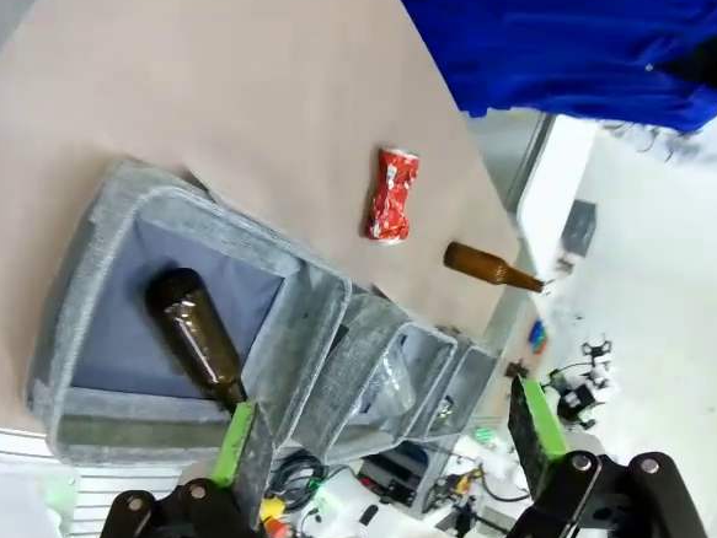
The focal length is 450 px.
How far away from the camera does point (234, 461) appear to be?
0.11 metres

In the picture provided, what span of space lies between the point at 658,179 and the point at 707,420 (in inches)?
78.07

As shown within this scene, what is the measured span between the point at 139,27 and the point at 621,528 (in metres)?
0.40

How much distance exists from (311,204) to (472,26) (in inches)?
16.01

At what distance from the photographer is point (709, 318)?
9.326 ft

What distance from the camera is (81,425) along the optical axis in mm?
315

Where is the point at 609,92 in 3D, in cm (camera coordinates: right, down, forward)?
(39.2, -28.2, 58.6)

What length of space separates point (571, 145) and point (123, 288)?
1509 millimetres

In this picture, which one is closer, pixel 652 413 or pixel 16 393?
pixel 16 393

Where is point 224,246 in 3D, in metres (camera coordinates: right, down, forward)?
(-0.128, -0.022, 0.414)

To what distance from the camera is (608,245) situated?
3.25 m

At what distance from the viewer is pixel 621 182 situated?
267.5cm

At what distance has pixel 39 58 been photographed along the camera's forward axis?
0.750 feet

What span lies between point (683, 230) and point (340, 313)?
3151 mm

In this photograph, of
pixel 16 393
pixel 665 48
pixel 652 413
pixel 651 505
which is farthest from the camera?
pixel 652 413

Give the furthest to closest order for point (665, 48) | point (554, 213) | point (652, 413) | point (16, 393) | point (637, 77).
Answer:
point (652, 413) > point (554, 213) > point (637, 77) > point (665, 48) > point (16, 393)

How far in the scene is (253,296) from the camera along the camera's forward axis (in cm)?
47.0

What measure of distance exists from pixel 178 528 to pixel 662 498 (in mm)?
115

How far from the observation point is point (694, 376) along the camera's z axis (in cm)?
279.4

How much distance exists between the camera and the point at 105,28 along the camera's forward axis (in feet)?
0.85

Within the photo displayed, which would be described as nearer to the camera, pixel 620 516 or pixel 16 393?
pixel 620 516

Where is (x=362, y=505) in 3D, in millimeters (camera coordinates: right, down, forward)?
(6, 557, 949)
